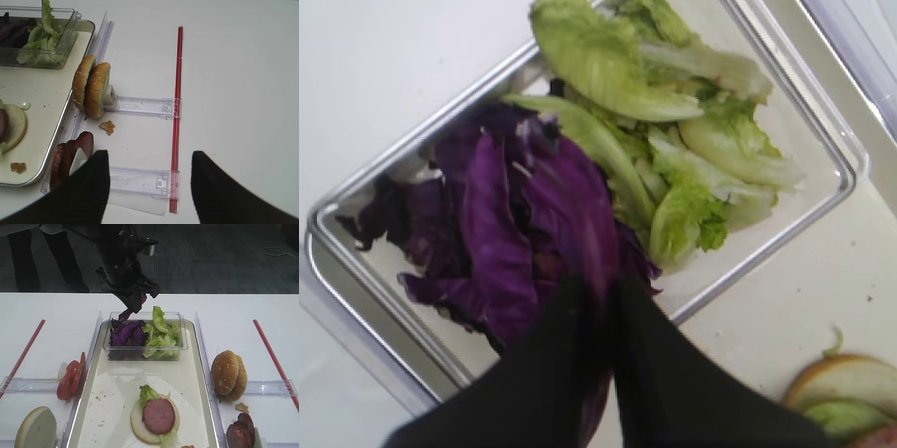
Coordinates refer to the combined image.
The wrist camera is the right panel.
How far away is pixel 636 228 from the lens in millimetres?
217

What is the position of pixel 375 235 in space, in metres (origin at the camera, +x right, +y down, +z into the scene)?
(-0.096, 0.005, 0.203)

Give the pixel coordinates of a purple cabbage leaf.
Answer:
(568, 204)

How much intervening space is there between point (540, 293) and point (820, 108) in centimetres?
17.0

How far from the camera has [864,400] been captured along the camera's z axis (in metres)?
0.255

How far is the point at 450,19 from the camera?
0.217m

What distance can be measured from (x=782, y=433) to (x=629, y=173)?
0.152 meters

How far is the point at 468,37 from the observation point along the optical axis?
219mm

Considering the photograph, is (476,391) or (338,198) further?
(338,198)

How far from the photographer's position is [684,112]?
192mm

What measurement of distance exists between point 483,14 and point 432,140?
66 millimetres

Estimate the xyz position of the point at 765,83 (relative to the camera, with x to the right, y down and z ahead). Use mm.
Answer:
(69, -58, 191)

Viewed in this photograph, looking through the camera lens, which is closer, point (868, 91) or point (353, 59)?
point (353, 59)

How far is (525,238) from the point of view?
0.207 m

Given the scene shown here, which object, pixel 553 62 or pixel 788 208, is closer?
pixel 553 62

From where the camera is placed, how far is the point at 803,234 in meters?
0.251

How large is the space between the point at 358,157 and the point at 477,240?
77 mm

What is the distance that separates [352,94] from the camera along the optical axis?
0.219 m
